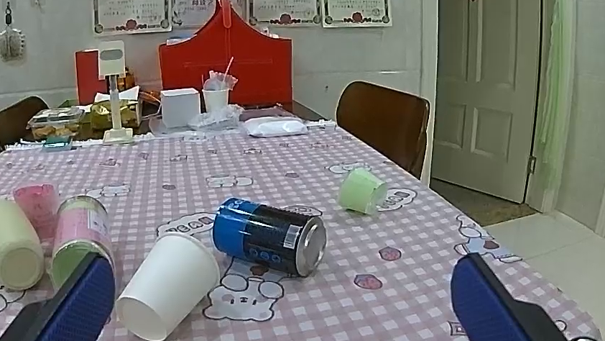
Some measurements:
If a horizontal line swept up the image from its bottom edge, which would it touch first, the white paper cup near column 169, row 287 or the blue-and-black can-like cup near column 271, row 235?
the white paper cup
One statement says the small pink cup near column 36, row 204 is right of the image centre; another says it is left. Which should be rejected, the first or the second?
the first
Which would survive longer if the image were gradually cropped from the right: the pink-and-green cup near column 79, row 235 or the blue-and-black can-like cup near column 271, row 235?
the pink-and-green cup
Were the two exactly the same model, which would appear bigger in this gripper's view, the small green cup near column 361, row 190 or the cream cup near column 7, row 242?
the cream cup
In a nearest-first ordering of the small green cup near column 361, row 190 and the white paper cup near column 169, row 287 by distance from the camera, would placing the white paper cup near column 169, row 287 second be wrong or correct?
wrong
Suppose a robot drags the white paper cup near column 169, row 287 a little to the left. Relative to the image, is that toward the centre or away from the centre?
away from the centre
